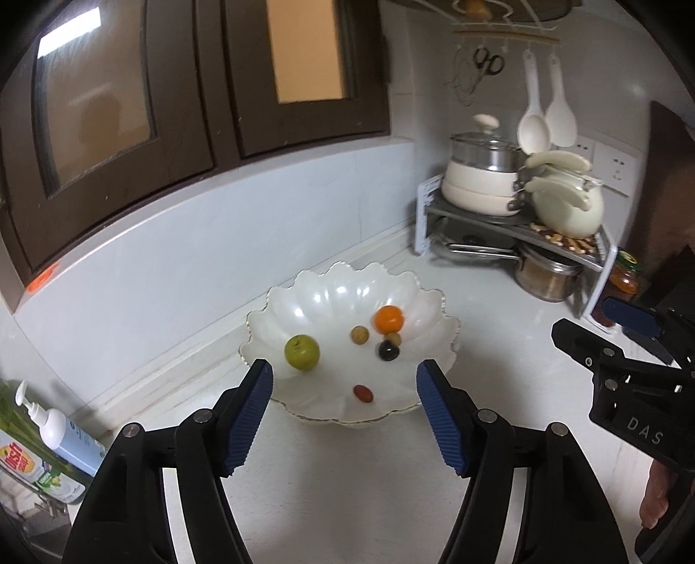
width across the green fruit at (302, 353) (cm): 5
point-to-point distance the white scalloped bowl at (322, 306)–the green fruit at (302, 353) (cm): 12
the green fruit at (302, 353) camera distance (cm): 34
